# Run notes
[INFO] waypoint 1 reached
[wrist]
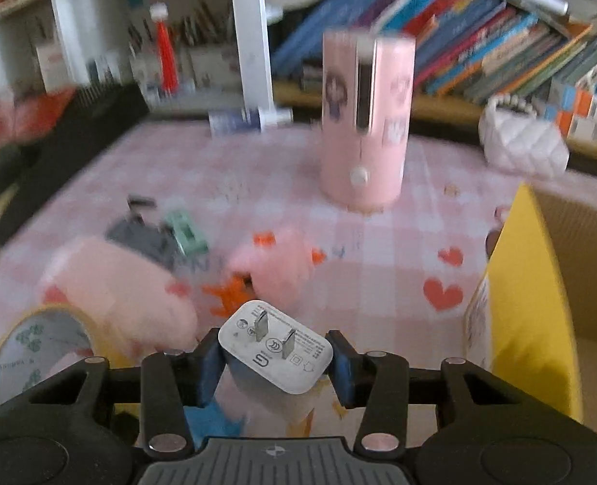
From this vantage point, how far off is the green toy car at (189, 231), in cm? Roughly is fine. Roughly 31 cm from the viewpoint.
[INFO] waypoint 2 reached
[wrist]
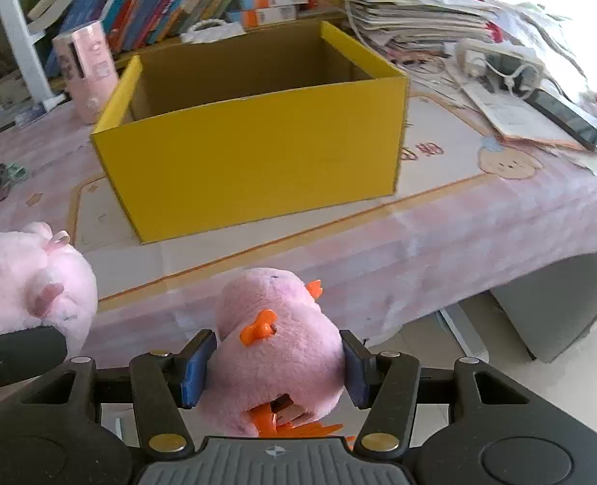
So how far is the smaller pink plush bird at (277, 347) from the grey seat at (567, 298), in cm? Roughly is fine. They're about 103 cm apart.
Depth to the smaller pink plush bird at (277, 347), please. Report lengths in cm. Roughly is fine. Somewhere near 11 cm.
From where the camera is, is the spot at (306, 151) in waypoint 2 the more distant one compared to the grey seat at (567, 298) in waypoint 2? No
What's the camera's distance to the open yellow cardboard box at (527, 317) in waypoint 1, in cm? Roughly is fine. It's roughly 14 cm from the lens.
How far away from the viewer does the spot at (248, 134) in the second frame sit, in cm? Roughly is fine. I'd say 25 cm.
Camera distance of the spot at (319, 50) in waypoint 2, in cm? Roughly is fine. That's 41 cm.
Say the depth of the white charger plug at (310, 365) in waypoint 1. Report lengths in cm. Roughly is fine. The white charger plug at (310, 365) in waypoint 1 sits about 11 cm away.
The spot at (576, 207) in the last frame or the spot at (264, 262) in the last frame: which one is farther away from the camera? The spot at (576, 207) in the last frame, it's more distant.
